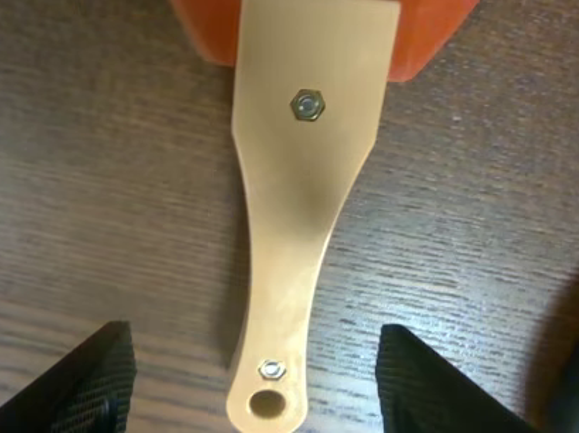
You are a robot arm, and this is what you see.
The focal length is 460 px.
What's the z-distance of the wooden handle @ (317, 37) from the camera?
10.1 cm
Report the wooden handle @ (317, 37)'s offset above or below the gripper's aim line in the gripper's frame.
5.7 cm up
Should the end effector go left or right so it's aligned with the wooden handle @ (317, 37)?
Right
